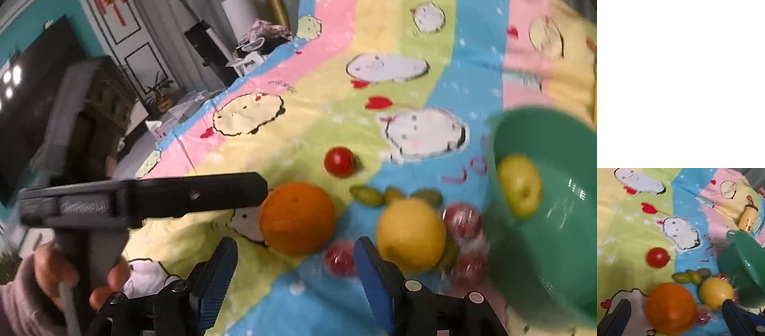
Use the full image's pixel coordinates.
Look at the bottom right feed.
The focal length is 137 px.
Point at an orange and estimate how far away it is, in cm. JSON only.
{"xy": [671, 308], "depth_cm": 13.9}
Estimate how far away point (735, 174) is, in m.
0.47
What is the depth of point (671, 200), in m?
0.36
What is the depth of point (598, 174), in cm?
24.2
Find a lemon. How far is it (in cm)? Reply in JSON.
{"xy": [717, 293], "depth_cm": 20.0}
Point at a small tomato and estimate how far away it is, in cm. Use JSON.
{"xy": [658, 257], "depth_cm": 19.7}
